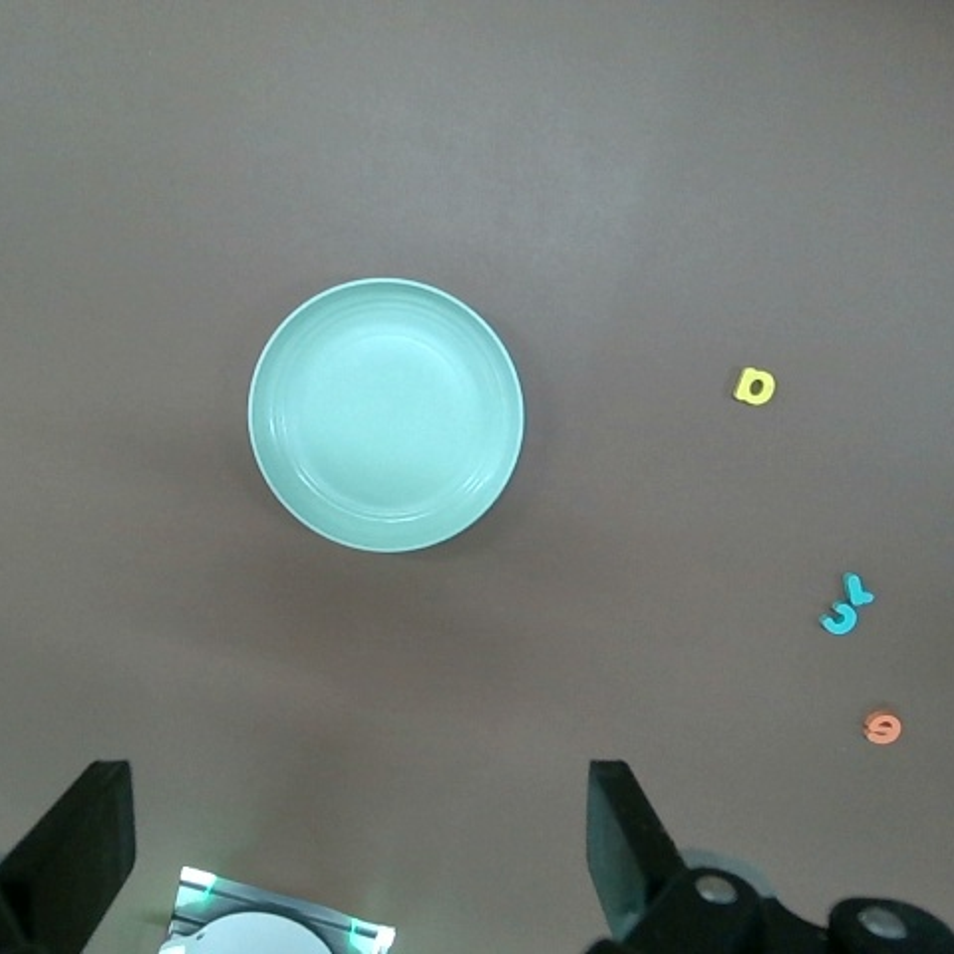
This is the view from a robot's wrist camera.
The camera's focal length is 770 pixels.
In camera coordinates, the round pale mint-green plate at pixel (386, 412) has a depth of 56.8 cm.
In the eye-in-hand camera, the up/down gap between the gripper's aim and the round pale mint-green plate is 8.0 cm up.
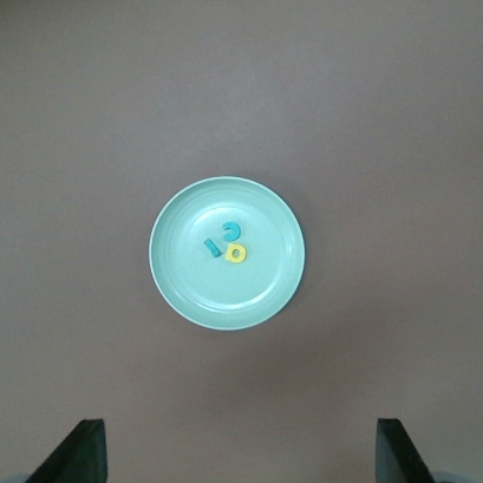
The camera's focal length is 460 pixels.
In camera coordinates, the round pale mint-green plate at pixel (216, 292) has a depth of 60.4 cm.
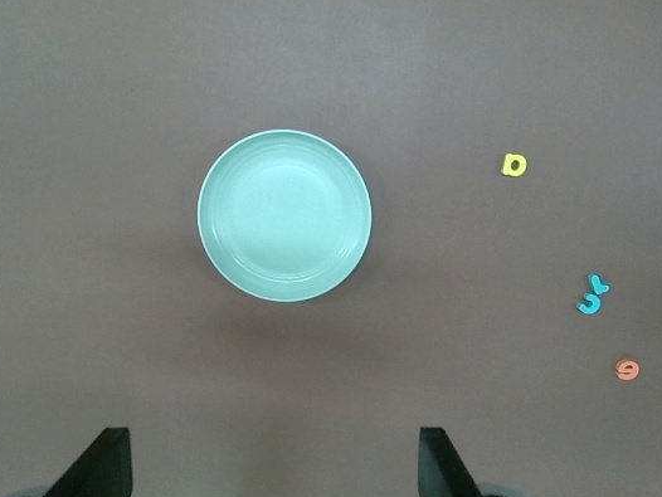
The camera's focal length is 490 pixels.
In camera coordinates, the round pale mint-green plate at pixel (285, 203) has a depth of 56.8 cm.
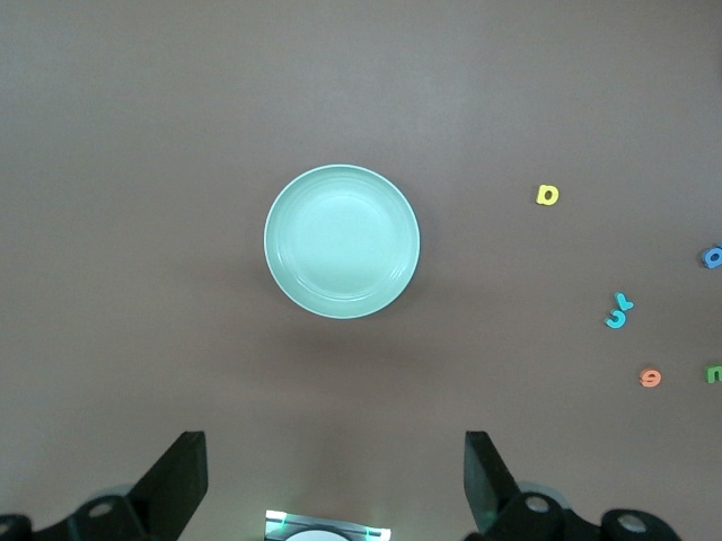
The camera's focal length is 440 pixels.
In camera coordinates, the round pale mint-green plate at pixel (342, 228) has a depth of 56.7 cm.
